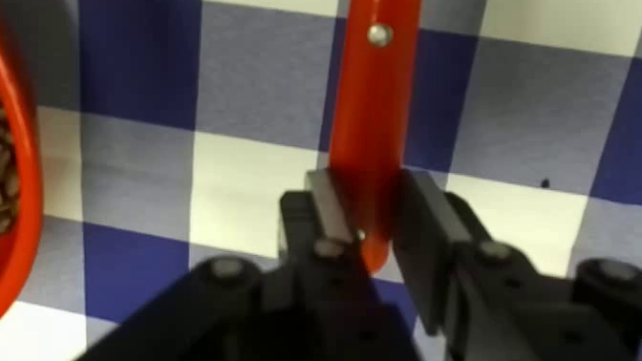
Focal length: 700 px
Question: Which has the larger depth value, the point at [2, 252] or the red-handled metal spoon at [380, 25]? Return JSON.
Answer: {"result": "point at [2, 252]"}

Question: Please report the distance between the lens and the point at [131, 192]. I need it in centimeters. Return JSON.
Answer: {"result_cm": 24.4}

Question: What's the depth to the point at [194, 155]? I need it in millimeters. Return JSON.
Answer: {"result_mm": 234}

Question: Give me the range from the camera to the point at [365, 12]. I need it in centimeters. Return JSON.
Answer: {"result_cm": 15.0}

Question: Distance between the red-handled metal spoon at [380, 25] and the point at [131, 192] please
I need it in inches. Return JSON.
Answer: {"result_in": 5.1}

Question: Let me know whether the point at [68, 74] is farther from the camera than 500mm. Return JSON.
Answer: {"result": false}

